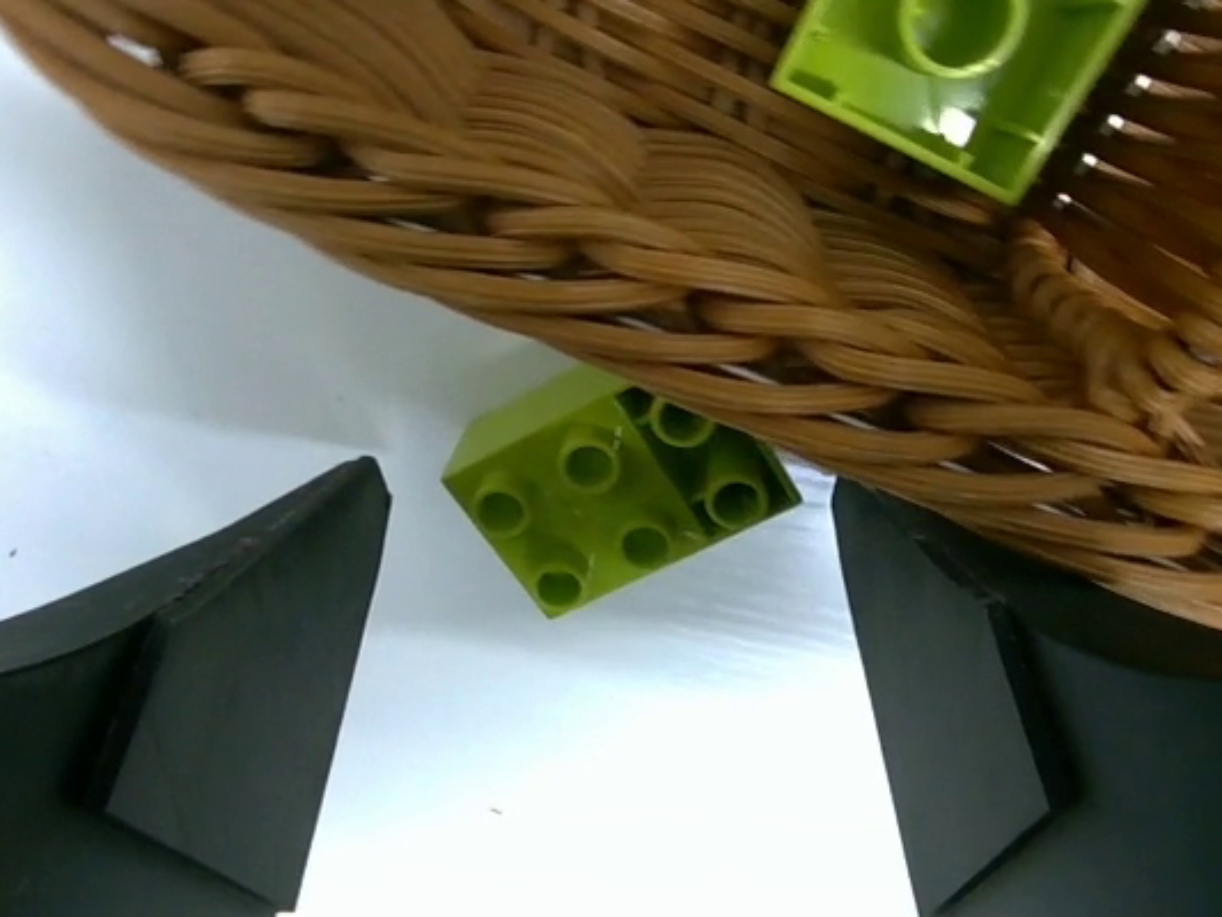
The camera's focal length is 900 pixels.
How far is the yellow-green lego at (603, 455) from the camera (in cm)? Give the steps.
Real span ≈ 3.4 cm
Edges: (564, 376), (660, 567)
Span in pixels = √((660 - 564)² + (567 - 376)²) = 214 px
Distance = focal length × real span / span in pixels = 900 × 3.4 / 214 = 14.3 cm
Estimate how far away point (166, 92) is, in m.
0.08
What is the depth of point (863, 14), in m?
0.11
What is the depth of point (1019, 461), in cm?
9.2
